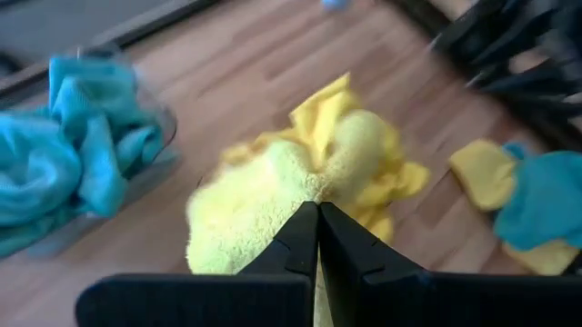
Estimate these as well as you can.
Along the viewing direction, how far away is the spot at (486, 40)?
52.4cm.

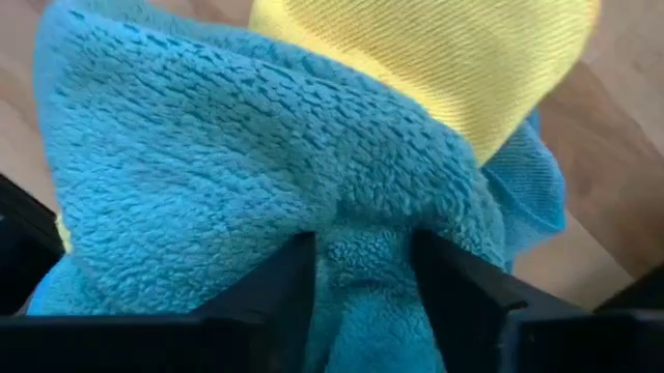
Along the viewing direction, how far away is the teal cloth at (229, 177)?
9.1cm.

